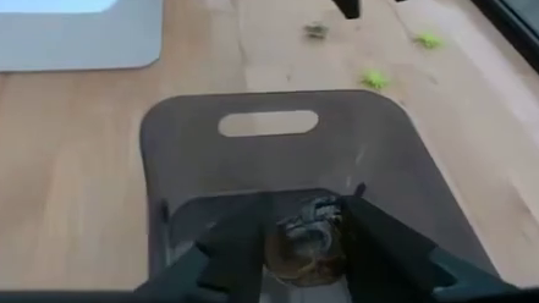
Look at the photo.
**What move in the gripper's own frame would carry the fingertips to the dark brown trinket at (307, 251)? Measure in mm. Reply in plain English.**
Should be 1 mm to the right, 3 mm down and 14 mm back.

